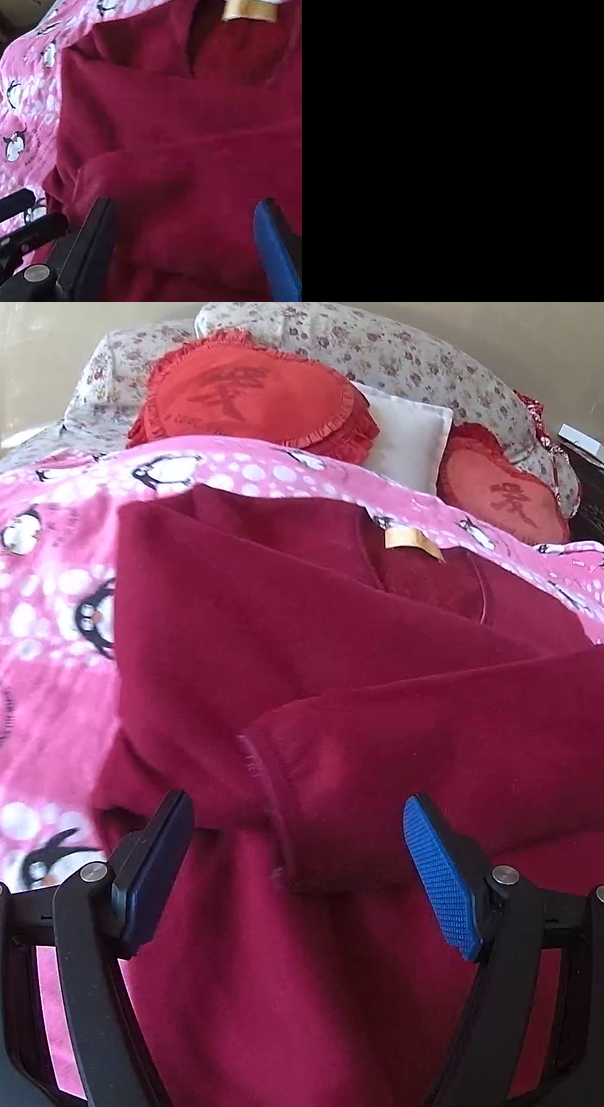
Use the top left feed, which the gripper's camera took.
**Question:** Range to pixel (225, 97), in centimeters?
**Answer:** 24.0 cm

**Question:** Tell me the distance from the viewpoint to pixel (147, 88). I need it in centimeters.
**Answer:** 27.9 cm

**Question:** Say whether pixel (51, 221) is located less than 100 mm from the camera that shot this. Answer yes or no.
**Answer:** no

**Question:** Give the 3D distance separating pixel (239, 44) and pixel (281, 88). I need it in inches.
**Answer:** 2.2 in

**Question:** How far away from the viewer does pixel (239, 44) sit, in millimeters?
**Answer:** 253 mm

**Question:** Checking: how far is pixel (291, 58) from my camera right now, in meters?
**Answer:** 0.220 m

